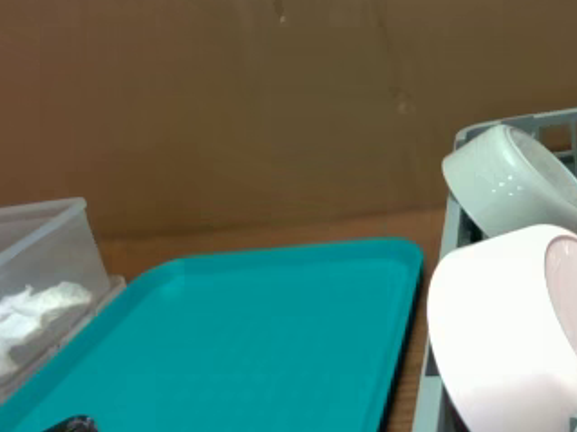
the spot at pixel 501,409 observed depth (centimetres) = 21.0
farther from viewpoint the spot at pixel 476,226 vs the spot at pixel 302,158 = spot at pixel 302,158
viewer distance to the spot at pixel 263,9 (centimetres) = 60.4
distance from camera to the spot at pixel 547,337 (centimetres) = 20.5
camera-to-spot at pixel 176,324 distance (centimetres) = 54.5
